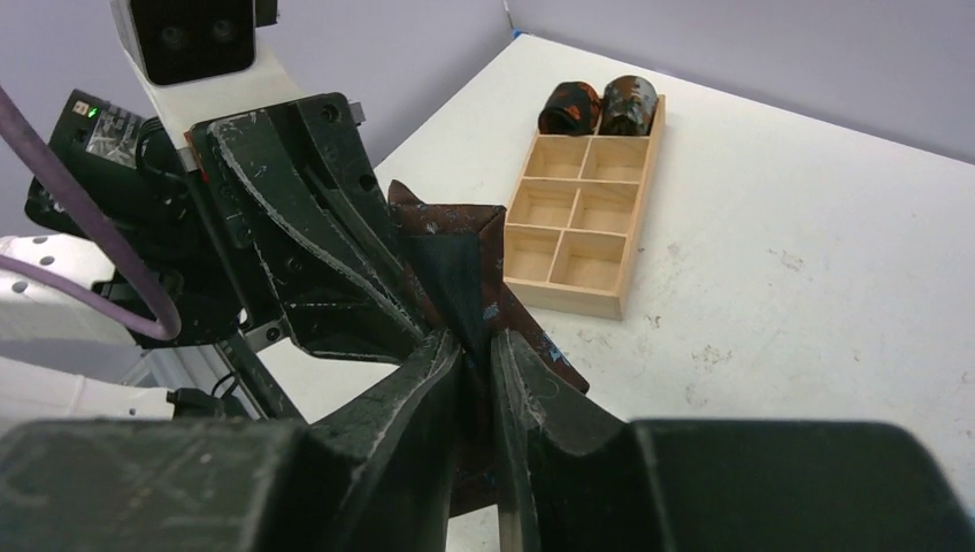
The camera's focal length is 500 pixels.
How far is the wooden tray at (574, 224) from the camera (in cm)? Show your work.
Real size ~ 16.7 cm
Edge pixels: (517, 183), (644, 211)
Size in the image = sqrt((644 - 517)**2 + (211 - 183)**2) = 130 px
Distance from the camera = focal length * real size / size in the image = 500 * 16.7 / 130 = 64.2 cm
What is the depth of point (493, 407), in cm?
12.4
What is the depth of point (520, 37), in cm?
90.6
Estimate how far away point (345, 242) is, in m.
0.185
